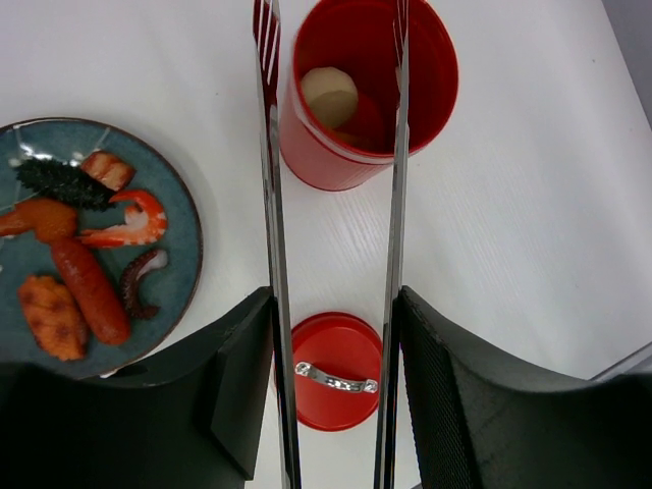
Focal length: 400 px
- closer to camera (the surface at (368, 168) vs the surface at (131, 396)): The surface at (131, 396).
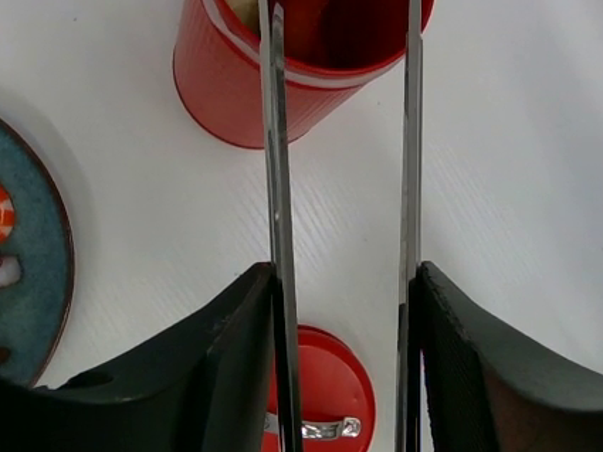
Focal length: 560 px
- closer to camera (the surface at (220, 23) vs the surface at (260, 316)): The surface at (260, 316).
